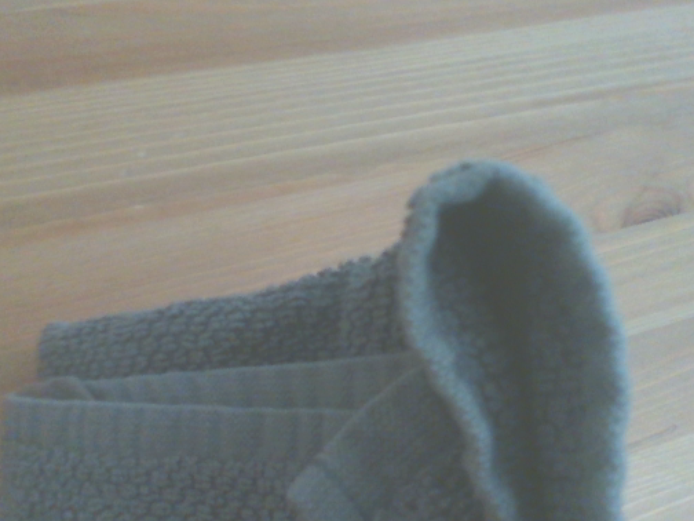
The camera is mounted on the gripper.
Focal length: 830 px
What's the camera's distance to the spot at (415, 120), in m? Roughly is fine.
0.36 m.
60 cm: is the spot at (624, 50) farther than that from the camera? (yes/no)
No.
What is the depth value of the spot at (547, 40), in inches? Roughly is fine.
16 in.
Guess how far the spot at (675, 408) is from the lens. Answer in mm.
349 mm.
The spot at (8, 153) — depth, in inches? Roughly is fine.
12 in.
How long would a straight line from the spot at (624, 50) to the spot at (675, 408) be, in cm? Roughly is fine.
17 cm.
